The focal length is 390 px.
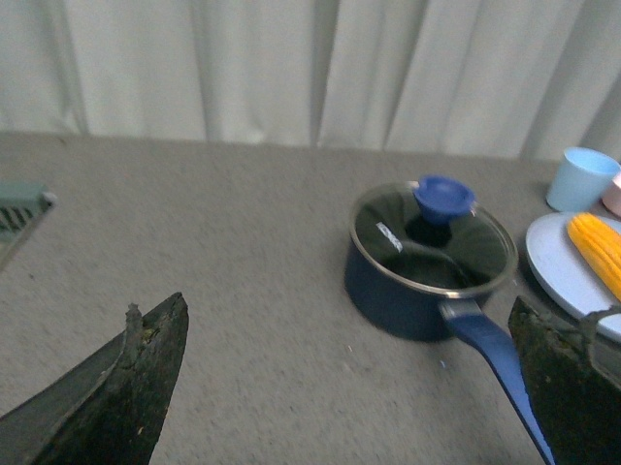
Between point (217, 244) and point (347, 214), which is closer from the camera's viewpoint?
point (217, 244)

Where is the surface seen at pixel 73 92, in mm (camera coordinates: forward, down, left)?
(634, -242, 391)

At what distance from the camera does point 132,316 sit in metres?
0.092

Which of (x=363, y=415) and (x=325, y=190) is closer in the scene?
(x=363, y=415)

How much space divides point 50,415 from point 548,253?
1.926 ft

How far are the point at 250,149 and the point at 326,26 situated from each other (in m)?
0.231

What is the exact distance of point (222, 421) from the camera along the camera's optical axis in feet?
1.056

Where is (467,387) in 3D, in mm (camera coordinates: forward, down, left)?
(368, 142, -150)

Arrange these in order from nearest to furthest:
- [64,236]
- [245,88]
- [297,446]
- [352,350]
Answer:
[297,446], [352,350], [64,236], [245,88]

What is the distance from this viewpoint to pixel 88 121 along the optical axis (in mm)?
660

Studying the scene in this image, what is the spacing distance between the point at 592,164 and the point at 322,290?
0.489 meters

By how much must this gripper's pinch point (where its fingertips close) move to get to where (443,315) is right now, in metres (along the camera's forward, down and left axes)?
(0.243, 0.047, -0.111)

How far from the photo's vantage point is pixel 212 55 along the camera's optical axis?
1.986 ft

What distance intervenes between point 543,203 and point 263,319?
0.508 meters

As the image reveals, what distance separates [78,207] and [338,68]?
0.430 metres

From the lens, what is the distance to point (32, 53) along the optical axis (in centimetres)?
58.6

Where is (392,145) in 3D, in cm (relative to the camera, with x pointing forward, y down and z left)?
(71.3, -17.1, -15.2)

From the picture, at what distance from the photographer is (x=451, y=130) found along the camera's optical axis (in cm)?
70.1

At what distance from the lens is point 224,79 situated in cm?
62.9

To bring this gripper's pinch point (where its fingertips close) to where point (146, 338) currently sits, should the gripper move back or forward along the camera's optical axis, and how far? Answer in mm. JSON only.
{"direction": "back", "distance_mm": 23}

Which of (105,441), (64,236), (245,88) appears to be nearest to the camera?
(105,441)

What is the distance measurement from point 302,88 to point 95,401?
628 millimetres

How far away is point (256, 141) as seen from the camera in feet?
2.287

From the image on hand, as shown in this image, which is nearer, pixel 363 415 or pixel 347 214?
pixel 363 415

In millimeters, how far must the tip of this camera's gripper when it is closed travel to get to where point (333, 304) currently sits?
330

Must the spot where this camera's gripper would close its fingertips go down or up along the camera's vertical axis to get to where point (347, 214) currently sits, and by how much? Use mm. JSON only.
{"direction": "up", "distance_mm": 56}

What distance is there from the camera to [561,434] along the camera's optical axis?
0.081 m
